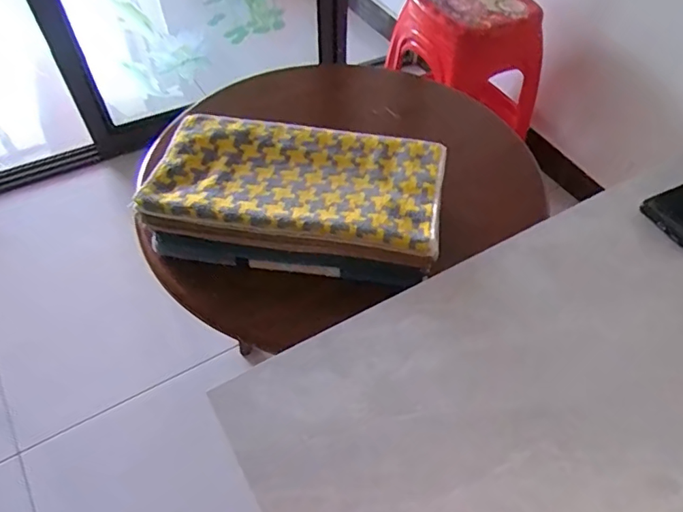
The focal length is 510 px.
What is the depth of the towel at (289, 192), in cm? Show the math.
Endpoints: (136, 188), (439, 230)
Actual span ≈ 35.9 cm
Span in pixels = √((439 − 136)² + (230 − 188)²) = 306 px
Depth = focal length × actual span / span in pixels = 510 × 35.9 / 306 = 59.8 cm
